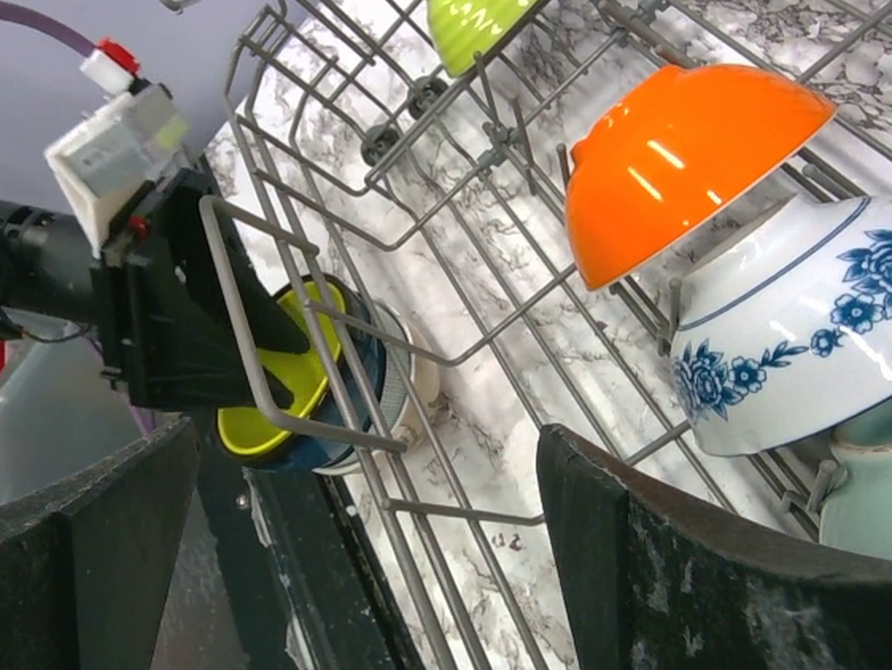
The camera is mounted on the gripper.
The side of the gripper that the white bowl at x=781, y=352 is on is the right.
For the fingers to line up with the yellow-green bowl at x=476, y=5, the hand should shift 58 mm to the right.
The range from the camera to the yellow-green bowl at x=476, y=5 is 358 mm.
Ignoring sideways offset, the white bowl at x=781, y=352 is ahead of the fingertips along the gripper's pointing direction by 42 mm.
